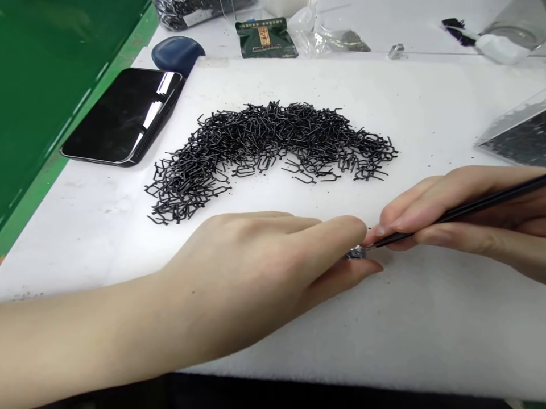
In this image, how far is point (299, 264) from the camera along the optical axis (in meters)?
0.062

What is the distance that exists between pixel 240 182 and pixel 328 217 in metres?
0.082

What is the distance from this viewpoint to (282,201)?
0.484 ft

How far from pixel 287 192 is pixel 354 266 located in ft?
0.281

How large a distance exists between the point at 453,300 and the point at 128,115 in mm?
360

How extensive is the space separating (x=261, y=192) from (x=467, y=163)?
18.3 cm

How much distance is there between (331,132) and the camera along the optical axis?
161mm

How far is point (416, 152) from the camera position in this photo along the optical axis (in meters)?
0.158

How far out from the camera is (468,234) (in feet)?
0.266

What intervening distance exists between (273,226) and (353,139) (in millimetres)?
142

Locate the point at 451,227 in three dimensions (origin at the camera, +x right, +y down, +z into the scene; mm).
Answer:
(86, 15, 83)

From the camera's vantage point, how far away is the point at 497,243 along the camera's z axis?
0.078 metres

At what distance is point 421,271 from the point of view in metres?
0.122

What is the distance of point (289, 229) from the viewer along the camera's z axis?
0.264ft

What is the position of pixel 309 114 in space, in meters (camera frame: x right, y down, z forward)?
(0.034, -0.109, 0.165)

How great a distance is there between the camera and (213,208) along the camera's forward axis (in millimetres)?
147

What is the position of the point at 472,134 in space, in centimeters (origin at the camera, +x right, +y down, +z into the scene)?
(18.7, -8.7, 16.2)

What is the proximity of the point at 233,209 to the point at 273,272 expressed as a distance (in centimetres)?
9.5
